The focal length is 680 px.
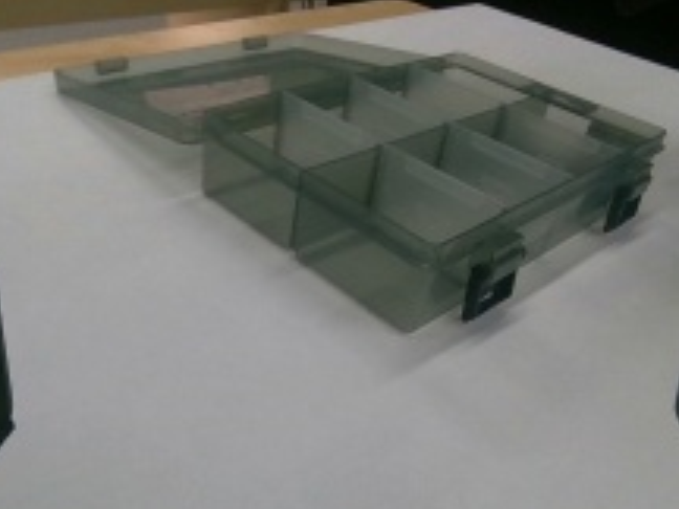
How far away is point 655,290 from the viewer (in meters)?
0.31

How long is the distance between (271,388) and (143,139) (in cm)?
18.7

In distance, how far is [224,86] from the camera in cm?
42.4

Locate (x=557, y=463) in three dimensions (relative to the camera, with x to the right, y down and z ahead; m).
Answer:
(0.067, 0.065, 0.217)

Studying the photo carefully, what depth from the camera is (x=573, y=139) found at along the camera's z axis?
0.34 meters

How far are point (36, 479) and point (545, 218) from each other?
0.21m

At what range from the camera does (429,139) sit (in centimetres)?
31.9

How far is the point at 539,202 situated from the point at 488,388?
7.9 cm

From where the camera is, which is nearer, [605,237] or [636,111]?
[605,237]

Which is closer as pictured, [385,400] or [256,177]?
[385,400]

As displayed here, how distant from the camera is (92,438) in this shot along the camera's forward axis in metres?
0.19

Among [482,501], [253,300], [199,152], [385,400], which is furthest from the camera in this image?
[199,152]

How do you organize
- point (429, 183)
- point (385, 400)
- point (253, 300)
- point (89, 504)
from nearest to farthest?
1. point (89, 504)
2. point (385, 400)
3. point (253, 300)
4. point (429, 183)

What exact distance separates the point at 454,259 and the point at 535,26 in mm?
490

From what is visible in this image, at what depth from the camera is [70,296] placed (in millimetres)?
243

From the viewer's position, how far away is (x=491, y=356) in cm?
25.5

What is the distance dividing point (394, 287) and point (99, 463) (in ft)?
0.39

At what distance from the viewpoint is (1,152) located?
1.053 ft

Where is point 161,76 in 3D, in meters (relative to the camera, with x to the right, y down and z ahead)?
(-0.112, -0.111, 0.422)

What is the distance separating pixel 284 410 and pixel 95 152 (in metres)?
0.19

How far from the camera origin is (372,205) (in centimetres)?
30.6

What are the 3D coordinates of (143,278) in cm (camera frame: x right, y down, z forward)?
(-7.7, 0.9, 25.9)

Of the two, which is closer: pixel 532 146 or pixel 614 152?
pixel 614 152
